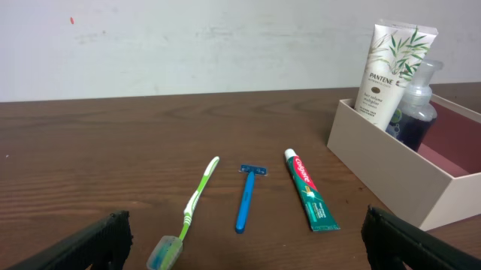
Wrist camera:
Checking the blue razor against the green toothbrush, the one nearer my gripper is the green toothbrush.
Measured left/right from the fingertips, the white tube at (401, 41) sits 19.3 centimetres to the right.
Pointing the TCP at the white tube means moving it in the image up.
